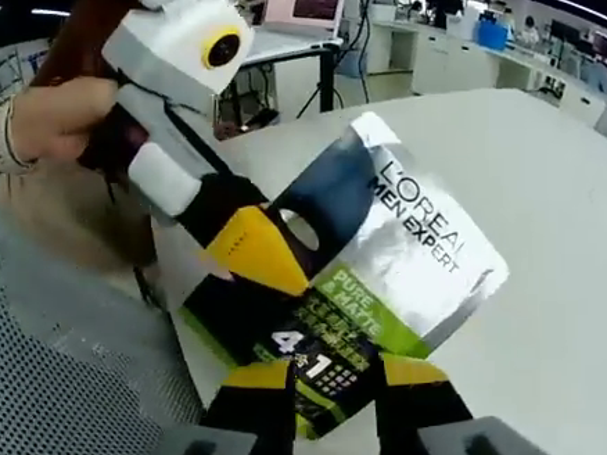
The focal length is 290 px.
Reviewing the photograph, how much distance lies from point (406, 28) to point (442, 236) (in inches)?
129.37

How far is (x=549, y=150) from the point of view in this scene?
0.41 metres

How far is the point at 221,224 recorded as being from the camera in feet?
0.40

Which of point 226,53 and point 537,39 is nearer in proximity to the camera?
point 226,53

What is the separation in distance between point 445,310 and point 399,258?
0.04m

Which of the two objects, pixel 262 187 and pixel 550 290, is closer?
pixel 550 290

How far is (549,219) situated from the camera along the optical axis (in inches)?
10.78

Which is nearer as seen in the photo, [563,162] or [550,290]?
[550,290]

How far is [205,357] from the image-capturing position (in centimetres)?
19.6

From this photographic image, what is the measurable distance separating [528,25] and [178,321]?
5.97m

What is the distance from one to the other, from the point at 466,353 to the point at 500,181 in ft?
0.90

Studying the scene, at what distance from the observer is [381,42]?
9.767ft

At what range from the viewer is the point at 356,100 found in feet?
8.55

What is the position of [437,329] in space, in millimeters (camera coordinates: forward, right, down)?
(131, 67, 53)

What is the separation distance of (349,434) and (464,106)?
67.5 centimetres

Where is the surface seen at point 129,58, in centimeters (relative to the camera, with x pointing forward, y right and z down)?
(10.9, -9.0, -8.2)

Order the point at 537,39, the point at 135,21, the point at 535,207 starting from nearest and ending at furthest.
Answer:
1. the point at 135,21
2. the point at 535,207
3. the point at 537,39

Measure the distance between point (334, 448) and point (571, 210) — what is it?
0.42 m

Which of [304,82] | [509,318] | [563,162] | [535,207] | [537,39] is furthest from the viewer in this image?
[537,39]

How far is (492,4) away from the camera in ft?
10.63

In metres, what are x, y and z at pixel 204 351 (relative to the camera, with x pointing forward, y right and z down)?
(0.199, -0.077, 0.093)

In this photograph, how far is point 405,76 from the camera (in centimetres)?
321.8

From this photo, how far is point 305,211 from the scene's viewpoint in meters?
0.14
